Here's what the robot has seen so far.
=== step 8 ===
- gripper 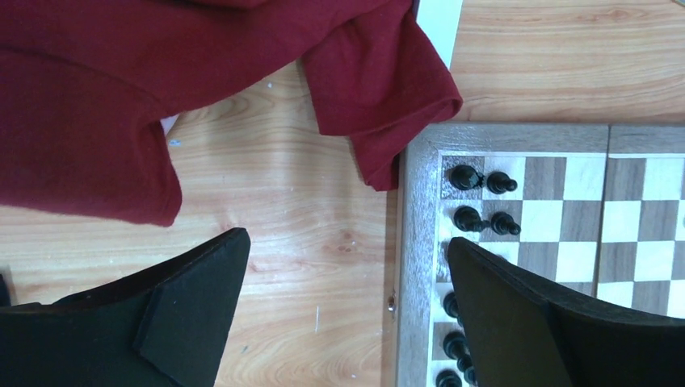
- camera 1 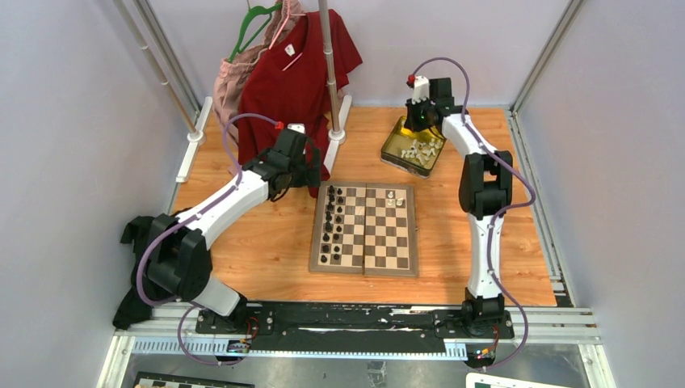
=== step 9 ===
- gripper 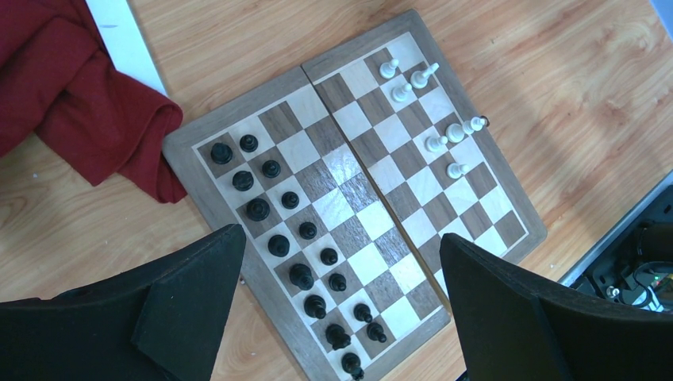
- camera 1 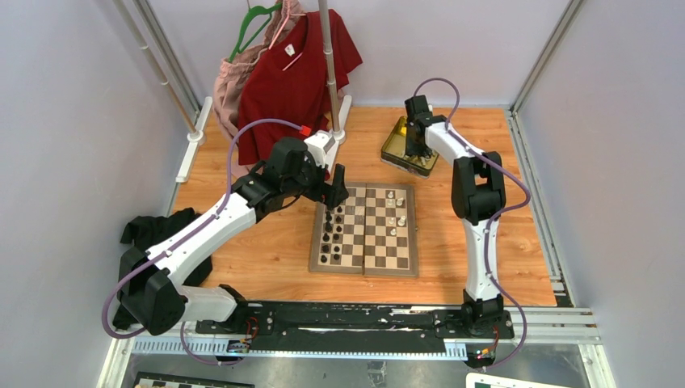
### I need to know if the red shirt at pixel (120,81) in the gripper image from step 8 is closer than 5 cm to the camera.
no

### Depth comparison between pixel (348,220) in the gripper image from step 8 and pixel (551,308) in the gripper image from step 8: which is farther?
pixel (348,220) in the gripper image from step 8

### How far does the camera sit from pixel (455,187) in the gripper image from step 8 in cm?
24.2 cm

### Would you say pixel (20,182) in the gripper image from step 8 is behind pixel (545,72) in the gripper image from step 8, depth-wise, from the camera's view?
no

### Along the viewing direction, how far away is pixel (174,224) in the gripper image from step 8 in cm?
26.8 cm

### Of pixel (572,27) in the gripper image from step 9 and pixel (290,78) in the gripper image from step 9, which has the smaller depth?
pixel (290,78) in the gripper image from step 9

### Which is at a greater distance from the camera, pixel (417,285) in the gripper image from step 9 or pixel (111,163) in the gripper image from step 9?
pixel (417,285) in the gripper image from step 9

